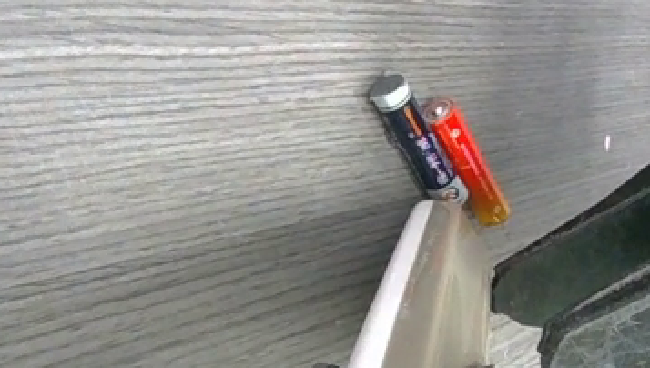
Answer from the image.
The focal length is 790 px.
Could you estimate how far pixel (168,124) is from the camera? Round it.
~17 cm.
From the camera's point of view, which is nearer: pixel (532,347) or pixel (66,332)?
Pixel (66,332).
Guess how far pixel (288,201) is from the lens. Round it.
~19 cm.
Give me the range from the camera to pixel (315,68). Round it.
~19 cm.
